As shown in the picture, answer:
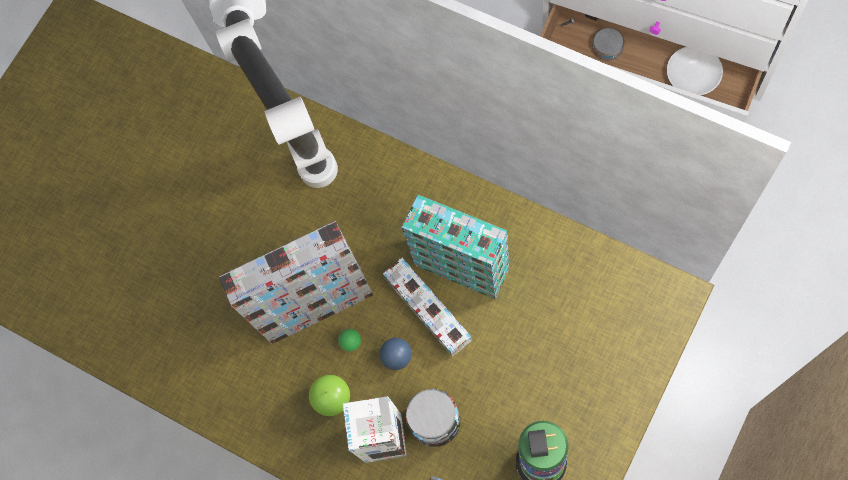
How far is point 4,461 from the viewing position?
2.779m

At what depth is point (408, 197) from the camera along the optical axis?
6.629 ft

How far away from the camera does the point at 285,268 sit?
1.697m

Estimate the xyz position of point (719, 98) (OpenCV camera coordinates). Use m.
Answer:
(0.778, -0.373, 2.877)

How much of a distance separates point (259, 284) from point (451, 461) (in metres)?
0.467

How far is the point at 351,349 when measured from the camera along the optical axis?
1.917 metres

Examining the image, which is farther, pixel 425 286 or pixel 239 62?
pixel 425 286

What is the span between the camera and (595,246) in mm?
1959

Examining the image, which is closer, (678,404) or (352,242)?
(352,242)

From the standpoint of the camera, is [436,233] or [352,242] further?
[352,242]

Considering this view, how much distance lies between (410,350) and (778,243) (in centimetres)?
127.8

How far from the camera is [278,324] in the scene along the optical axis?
1875 mm

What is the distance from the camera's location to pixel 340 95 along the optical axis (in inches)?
108.50

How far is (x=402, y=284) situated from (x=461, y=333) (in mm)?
137

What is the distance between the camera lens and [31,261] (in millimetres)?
2051

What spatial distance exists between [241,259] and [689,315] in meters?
0.813

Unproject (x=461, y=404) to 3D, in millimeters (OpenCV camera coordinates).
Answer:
(65, 286, 1897)
